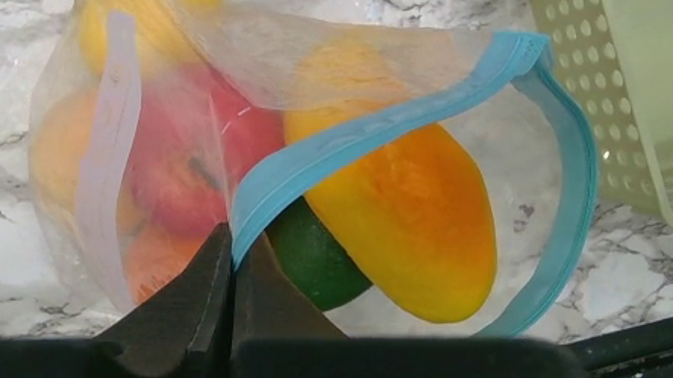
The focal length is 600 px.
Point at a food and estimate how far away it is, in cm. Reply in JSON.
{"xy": [199, 138], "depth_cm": 24.0}
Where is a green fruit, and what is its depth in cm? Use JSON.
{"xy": [317, 266], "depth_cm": 24.9}
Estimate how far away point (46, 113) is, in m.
0.35
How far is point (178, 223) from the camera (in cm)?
24.2
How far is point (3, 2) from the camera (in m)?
0.35
